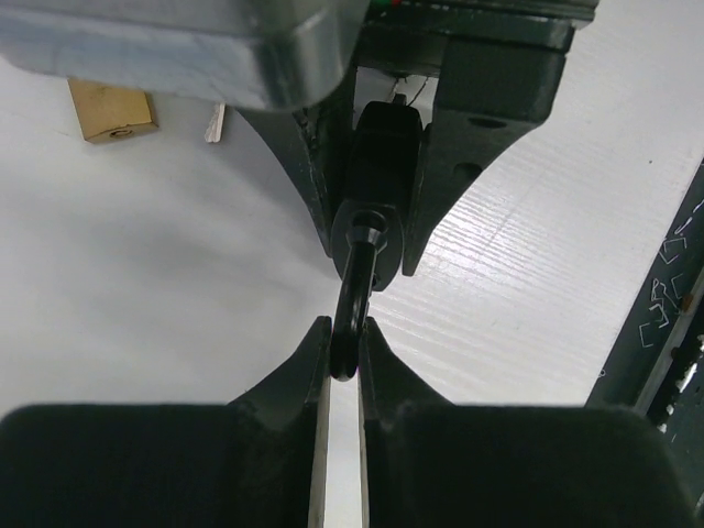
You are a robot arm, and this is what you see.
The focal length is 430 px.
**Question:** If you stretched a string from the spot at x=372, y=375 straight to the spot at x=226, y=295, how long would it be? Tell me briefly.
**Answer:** ~12.6 centimetres

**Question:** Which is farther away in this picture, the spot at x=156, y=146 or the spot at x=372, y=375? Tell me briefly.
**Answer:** The spot at x=156, y=146.

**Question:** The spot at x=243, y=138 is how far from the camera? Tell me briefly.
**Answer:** Close to 19.2 centimetres.

